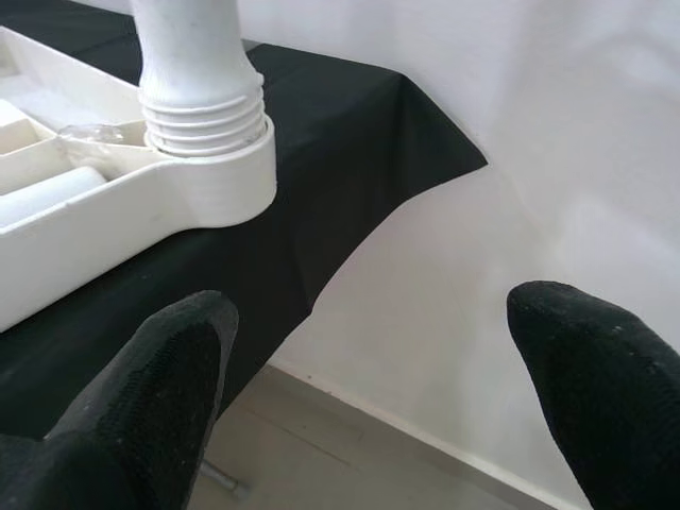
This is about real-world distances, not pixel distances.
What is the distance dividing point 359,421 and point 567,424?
865 mm

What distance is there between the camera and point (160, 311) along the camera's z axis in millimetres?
87

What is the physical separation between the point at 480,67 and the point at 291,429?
74.3 cm

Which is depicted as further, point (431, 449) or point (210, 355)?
point (431, 449)

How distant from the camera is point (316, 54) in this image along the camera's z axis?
444 millimetres

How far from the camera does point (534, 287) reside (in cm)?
9.8

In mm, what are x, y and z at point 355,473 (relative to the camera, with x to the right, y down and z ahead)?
(19, 417, 829)

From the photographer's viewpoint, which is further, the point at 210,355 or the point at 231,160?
the point at 231,160

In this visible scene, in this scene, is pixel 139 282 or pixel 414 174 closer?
pixel 139 282

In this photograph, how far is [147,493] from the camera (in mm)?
60

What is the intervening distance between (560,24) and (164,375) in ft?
1.27

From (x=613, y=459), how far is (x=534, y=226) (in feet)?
1.39

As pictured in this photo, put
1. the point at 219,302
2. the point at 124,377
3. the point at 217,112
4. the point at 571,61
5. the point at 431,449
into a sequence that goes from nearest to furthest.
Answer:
the point at 124,377
the point at 219,302
the point at 217,112
the point at 571,61
the point at 431,449

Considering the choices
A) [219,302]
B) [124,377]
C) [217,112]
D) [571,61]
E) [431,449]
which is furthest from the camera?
[431,449]

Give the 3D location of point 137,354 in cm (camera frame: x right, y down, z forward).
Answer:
(-3.4, 1.6, 7.1)

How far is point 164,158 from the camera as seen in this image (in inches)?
7.94

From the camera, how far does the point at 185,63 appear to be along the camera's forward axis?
194mm

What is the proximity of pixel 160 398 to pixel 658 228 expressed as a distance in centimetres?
45.7

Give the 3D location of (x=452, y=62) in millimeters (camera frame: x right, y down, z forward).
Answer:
(97, -176, 397)

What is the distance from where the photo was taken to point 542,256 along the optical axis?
474 mm

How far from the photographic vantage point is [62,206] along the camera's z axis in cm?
16.8

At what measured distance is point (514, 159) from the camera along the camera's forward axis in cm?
42.3

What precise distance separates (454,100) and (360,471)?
0.70 metres
